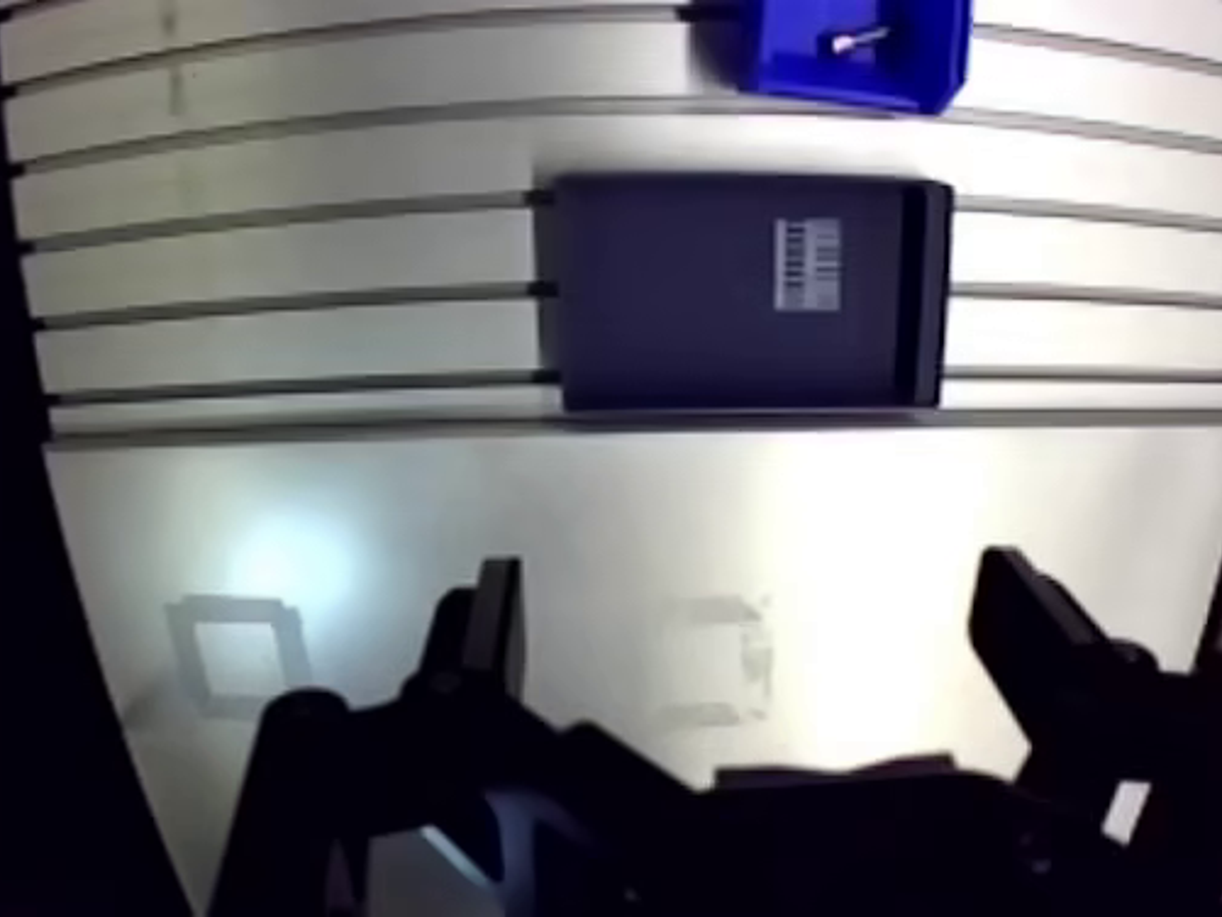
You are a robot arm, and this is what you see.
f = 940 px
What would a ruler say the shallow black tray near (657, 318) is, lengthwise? Approximately 23 cm
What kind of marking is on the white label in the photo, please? Black barcode-like stripes
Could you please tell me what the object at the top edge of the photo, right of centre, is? A blue plastic bin
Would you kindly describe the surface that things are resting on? A pale surface with long parallel grooves
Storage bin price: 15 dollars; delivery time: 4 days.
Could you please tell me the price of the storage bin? The storage bin costs 15 dollars.
